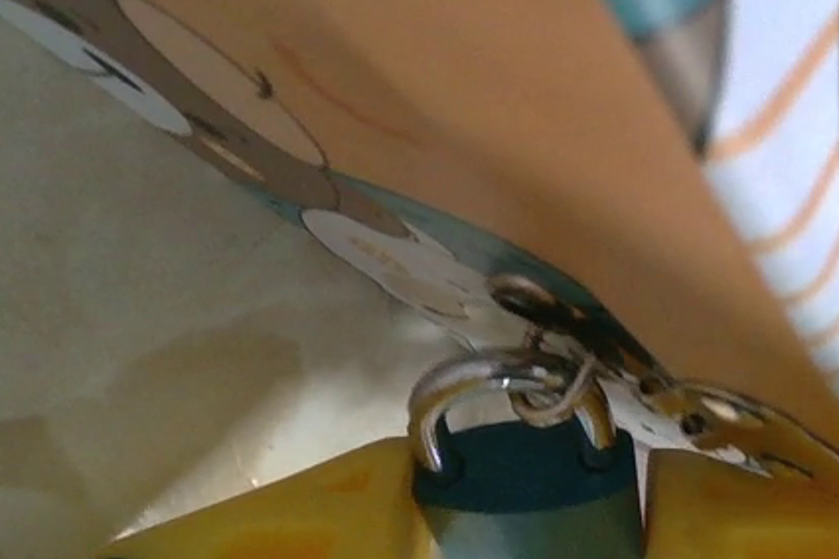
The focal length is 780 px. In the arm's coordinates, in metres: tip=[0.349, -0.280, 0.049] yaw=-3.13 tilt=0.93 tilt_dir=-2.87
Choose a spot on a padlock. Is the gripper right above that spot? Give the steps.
Padlock: pixel (530, 506)
Going straight down, the gripper lands at: (538, 485)
Gap right in the image ≈ -0.008 m
Gap up in the image ≈ 0.004 m
Image right, in the arm's axes = (cos(yaw), sin(yaw)) = (cos(-3.13), sin(-3.13)) = (-1.000, -0.012)
Image up, in the arm's axes = (-sin(yaw), cos(yaw)) = (0.012, -1.000)
Move = gap right · image right + gap up · image up = -0.008 · (-1.000, -0.012) + 0.004 · (0.012, -1.000) = (0.008, -0.004) m
New position = tip + move = (0.349, -0.280) + (0.008, -0.004) = (0.357, -0.284) m
Length of the move = √(0.008² + (-0.004)²) = 0.009 m
Lined up (within 0.02 m)? 0.009 < 0.02, so yes
